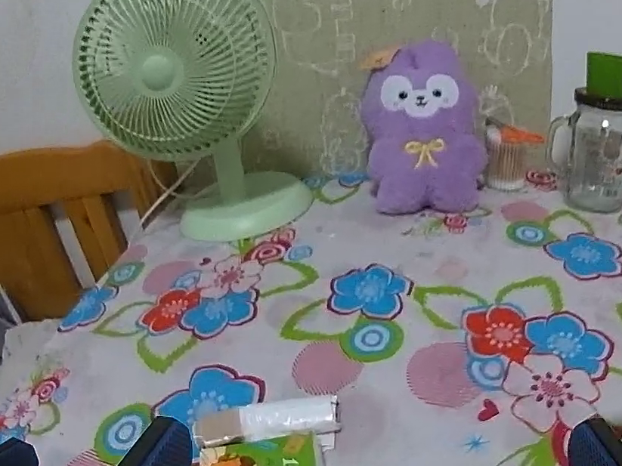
**Question:** Suppose the purple plush toy and the green desk fan switched positions. On which side of the green desk fan would the purple plush toy then be, left or right?
**Answer:** left

**Question:** If a robot wrongly reported which side of the green desk fan the purple plush toy is on, what did it report, right or left?
**Answer:** left

